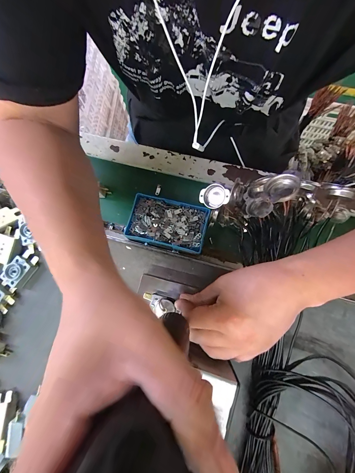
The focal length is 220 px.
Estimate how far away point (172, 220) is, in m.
0.33
